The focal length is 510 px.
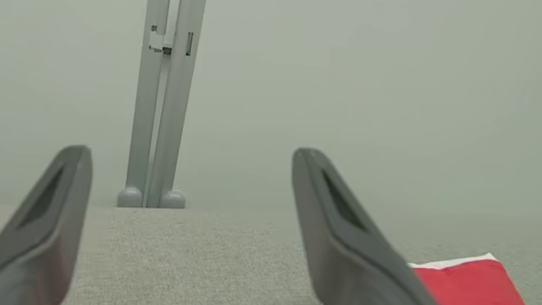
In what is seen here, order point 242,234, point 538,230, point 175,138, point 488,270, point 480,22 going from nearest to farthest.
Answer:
point 488,270 < point 242,234 < point 538,230 < point 175,138 < point 480,22

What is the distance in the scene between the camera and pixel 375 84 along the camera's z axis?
2.862 feet

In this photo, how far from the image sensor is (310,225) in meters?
0.099

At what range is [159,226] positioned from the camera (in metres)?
0.462

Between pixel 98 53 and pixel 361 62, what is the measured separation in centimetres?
42.1

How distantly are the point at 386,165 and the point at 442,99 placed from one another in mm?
149

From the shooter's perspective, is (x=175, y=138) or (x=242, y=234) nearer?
(x=242, y=234)

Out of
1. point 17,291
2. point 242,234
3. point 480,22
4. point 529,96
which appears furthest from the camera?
point 529,96

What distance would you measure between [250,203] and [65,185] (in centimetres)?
79.5

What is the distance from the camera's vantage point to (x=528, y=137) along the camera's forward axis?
1.043 metres

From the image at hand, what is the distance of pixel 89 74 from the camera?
2.276 feet

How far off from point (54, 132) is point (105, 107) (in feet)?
0.279

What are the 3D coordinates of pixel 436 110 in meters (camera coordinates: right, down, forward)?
(0.283, -0.075, 0.939)

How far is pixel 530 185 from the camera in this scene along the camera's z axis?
3.603ft

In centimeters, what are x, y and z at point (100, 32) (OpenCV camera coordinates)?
(-24.1, -17.2, 67.7)

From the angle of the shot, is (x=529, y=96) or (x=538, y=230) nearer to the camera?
(x=538, y=230)

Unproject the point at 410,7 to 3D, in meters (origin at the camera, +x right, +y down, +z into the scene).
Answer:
(0.216, -0.232, 0.841)

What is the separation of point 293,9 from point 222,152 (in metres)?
0.248

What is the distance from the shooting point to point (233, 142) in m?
0.819

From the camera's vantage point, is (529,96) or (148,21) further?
(529,96)

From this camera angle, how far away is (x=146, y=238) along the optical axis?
0.435 meters

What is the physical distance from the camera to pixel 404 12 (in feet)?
2.755

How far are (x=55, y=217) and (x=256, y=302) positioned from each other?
12.50 inches
